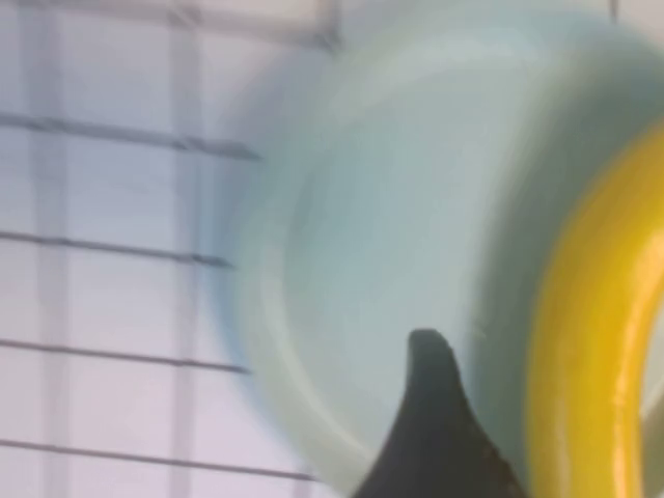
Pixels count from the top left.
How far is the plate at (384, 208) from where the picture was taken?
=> about 23.7 cm
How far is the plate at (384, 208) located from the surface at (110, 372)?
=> about 12.5 cm
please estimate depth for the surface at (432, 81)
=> about 23.1 cm
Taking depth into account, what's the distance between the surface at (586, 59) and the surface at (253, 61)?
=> about 12.1 cm
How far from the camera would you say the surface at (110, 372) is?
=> about 24.8 cm
